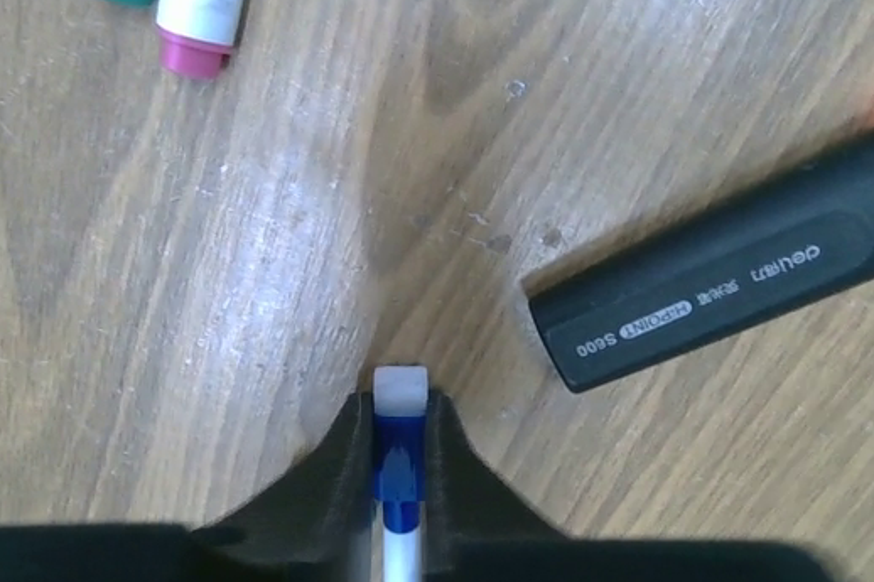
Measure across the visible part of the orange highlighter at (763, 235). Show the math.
True size ≈ 2.4 cm
Endpoints: (746, 194), (794, 307)
Size in the image = √((794 − 746)² + (307 − 194)²) = 123 px
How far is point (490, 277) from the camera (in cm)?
13.9
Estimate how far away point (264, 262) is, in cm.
13.8
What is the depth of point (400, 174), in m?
0.130
